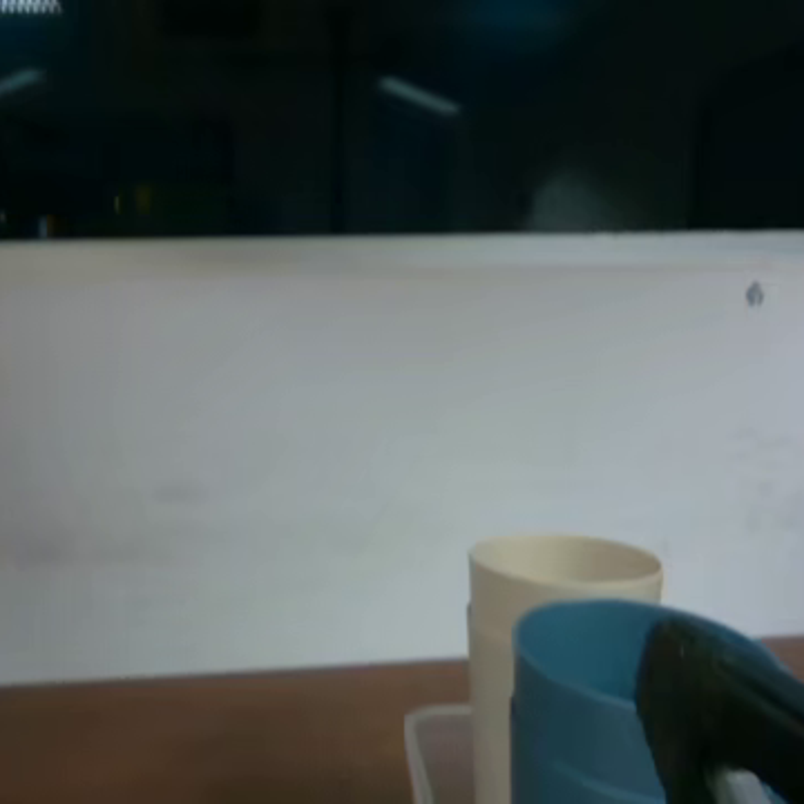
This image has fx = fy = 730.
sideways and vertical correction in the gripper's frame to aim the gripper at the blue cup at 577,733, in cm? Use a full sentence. To center the blue cup at 577,733 on the tool axis, the gripper moves 9.4 centimetres right and 13.2 centimetres down.
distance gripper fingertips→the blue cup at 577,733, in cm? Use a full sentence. The separation between the fingertips and the blue cup at 577,733 measures 18.9 centimetres.
